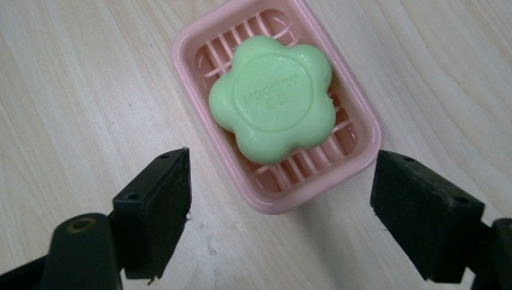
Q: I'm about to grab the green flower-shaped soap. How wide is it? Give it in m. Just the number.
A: 0.06
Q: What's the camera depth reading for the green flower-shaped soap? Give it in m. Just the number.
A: 0.12
